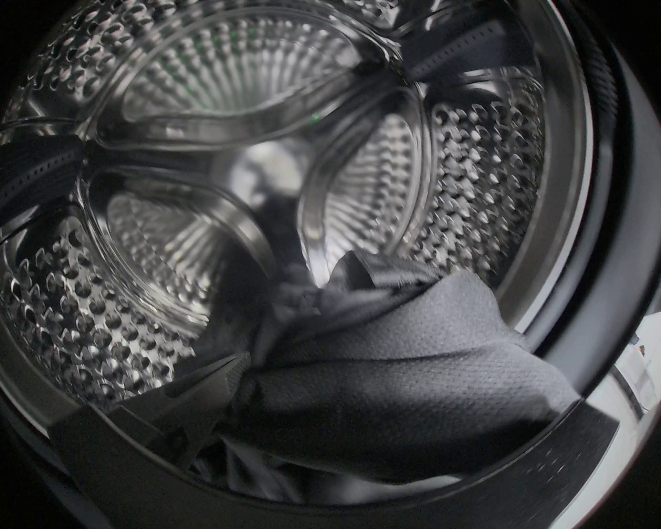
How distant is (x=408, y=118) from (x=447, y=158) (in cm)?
7.3

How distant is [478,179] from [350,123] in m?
0.161

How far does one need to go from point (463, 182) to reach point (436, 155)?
0.057 meters

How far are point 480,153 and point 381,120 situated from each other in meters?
0.121

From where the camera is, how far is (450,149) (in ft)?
0.578

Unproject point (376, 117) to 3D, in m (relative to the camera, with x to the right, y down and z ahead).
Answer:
(0.055, -0.171, 0.168)

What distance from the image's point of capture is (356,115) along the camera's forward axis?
0.517ft

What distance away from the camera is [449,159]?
0.609ft

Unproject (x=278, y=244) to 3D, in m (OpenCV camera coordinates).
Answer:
(-0.058, -0.023, 0.199)

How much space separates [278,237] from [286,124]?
0.119 meters

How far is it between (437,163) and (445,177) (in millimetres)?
25

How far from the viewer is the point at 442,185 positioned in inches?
8.39

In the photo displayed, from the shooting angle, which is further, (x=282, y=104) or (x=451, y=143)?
(x=451, y=143)

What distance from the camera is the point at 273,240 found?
0.197 meters

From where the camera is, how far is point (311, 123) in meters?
0.149

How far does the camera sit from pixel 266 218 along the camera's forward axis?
7.45 inches

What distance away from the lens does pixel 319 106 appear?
0.140 meters

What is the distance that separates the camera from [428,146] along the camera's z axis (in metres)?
0.203

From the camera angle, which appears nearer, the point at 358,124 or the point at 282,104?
the point at 282,104

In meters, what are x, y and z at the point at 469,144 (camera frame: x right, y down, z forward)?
(0.162, -0.139, 0.149)
